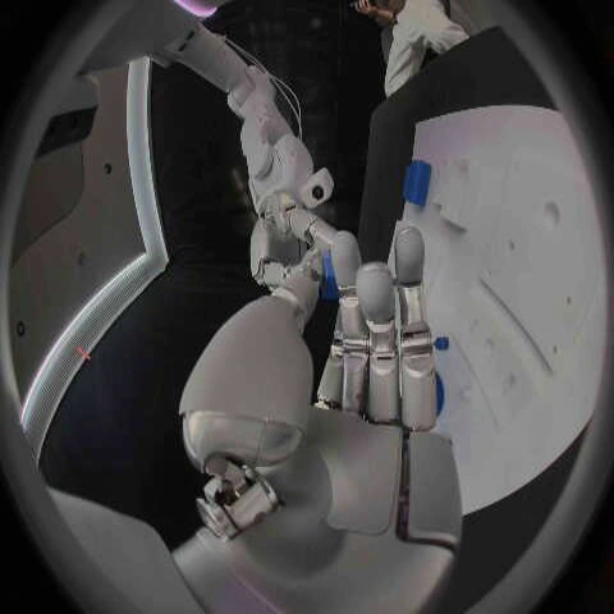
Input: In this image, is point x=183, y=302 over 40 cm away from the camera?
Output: yes
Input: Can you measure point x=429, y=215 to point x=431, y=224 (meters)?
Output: 0.016 m
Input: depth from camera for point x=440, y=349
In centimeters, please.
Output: 20.2 cm
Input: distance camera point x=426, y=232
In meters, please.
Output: 0.240 m
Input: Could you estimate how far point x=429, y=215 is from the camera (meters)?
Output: 0.231 m
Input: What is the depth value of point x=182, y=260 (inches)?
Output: 49.7 in
